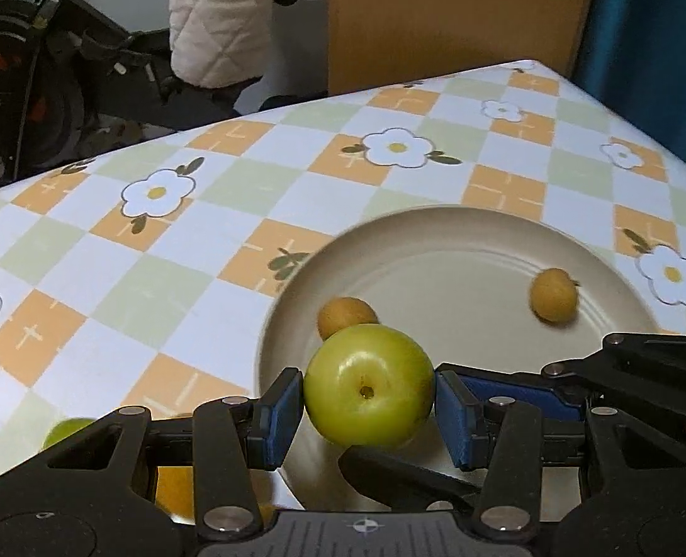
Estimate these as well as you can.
Distance between the surface at [44, 377] and the surface at [440, 257] please
In cm, please. Digits only. 22.5
Distance between the surface at [132, 17] and the surface at [504, 449] please
In cm, please. Digits only. 134.0
Distance between the surface at [671, 468] and the surface at [155, 241] please
In cm, please. Digits only. 28.3
Say whether the surface at [132, 17] sits closer to the lens than the surface at [116, 482] does. no
Find the depth of the surface at [504, 449]. In cm, please. Digits only. 8.2
Report the depth value at the surface at [440, 257]. In cm, please. Digits only. 25.3
